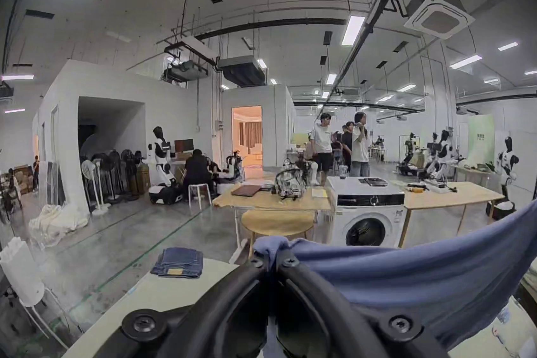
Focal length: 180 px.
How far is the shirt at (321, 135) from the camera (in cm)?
378.7
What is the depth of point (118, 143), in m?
4.203
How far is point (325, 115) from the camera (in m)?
3.502
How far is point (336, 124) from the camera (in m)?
7.698
